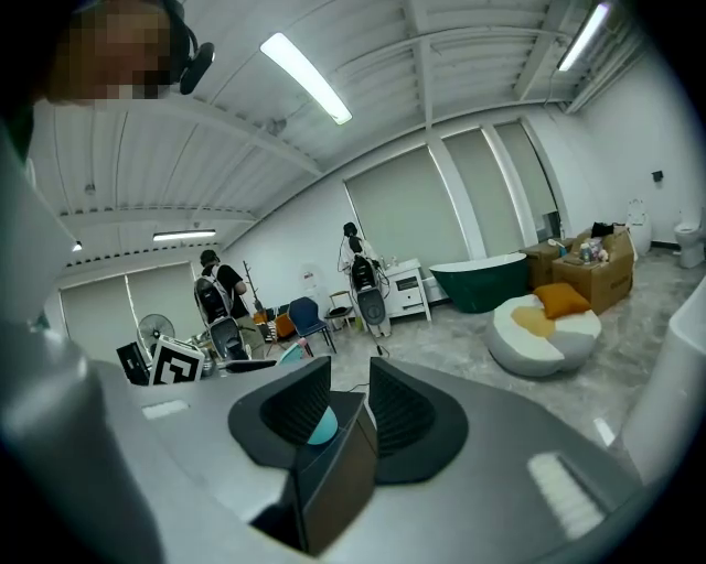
Need the closer of the surface at [287, 201] and the surface at [410, 236] to the camera. Answer in a sentence.
Depth-wise, of the surface at [287, 201] and the surface at [410, 236], the nearer is the surface at [410, 236].
what is distance of the surface at [261, 290] to the camera
Report lengths in metres. Answer in a sentence.
Measured from the camera, the surface at [261, 290] is 3.93 m away.
What distance is the surface at [455, 253] from the camera at, in metres? Answer in a sentence.
The z-distance from the camera to the surface at [455, 253] is 2.32 m.
Pick the farther one: the surface at [261, 158] or the surface at [275, 197]. Answer in a sentence.
Of the surface at [261, 158] and the surface at [275, 197], the one with the larger depth is the surface at [275, 197].
Estimate how far from the lens the surface at [301, 130] is. Report lengths in metres. Answer in a sentence.
Relative to the camera, the surface at [301, 130] sits at a depth of 1.75 m.
